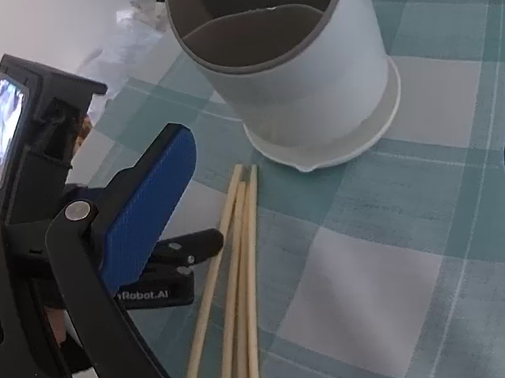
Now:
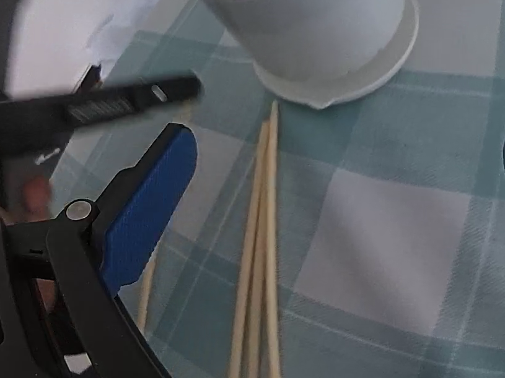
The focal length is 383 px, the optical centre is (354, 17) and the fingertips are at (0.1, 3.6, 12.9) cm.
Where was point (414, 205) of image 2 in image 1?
[390, 262]
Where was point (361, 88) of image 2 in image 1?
[345, 154]
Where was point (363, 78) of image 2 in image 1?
[347, 145]
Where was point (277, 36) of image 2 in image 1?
[269, 107]
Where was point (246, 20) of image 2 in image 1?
[240, 92]
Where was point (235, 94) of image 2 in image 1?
[224, 152]
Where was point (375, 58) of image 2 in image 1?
[359, 127]
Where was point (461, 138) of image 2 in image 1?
[436, 202]
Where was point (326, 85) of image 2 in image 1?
[312, 151]
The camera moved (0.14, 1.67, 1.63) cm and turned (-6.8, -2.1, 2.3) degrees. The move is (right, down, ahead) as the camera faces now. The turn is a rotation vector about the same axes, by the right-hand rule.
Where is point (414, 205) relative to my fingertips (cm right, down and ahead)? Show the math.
Same point in image 1: (390, 262)
Lens distortion: too large to triangulate
Estimated depth ≈ 17.4 cm
Right of the camera ≈ 3.0 cm
Down from the camera ≈ 9.4 cm
From the fingertips = (right, down, depth) − fingertips = (3.0, 9.4, 17.4) − (0.1, 3.6, 12.9) = (2.9, 5.8, 4.5) cm
Is that point where the fingertips would close? no
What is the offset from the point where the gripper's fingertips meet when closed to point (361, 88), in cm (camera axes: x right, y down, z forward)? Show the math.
Same point in image 1: (345, 154)
Lens distortion: too large to triangulate
Estimated depth ≈ 21.4 cm
Right of the camera = (x − centre x) × depth / focal length = (361 − 354) × 21.4 / 383 = 0.4 cm
Down from the camera = (y − centre y) × depth / focal length = (88 − 17) × 21.4 / 383 = 4.0 cm
From the fingertips = (right, down, depth) − fingertips = (0.4, 4.0, 21.4) − (0.1, 3.6, 12.9) = (0.3, 0.4, 8.5) cm
Is that point where the fingertips would close? no
